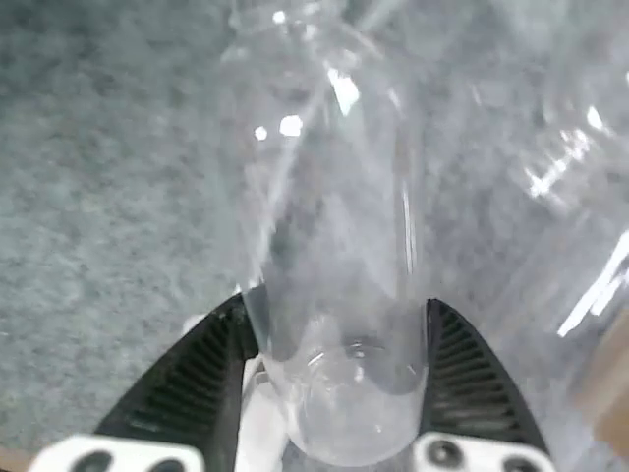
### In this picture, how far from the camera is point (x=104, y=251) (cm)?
12.3

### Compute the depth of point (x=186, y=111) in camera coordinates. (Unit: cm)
11.3

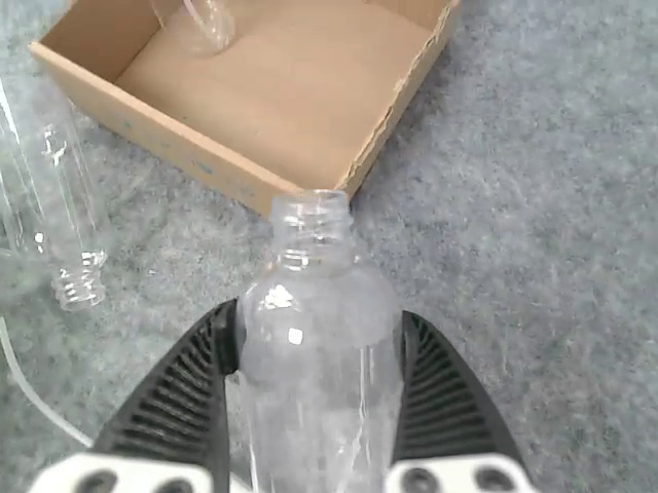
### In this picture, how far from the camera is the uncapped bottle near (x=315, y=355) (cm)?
11.4

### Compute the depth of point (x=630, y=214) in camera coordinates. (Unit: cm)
24.7

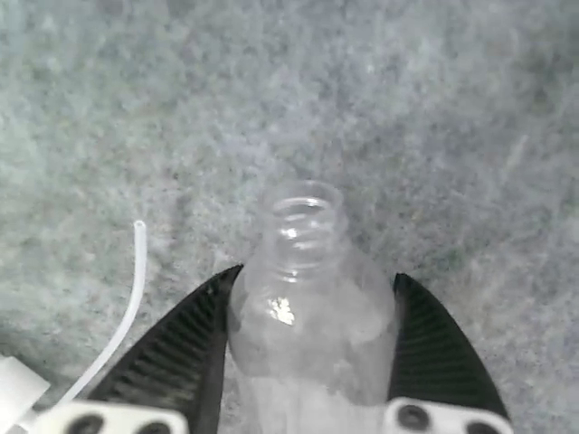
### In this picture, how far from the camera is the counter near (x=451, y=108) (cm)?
11.3

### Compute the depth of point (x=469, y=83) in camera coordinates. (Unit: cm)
11.1

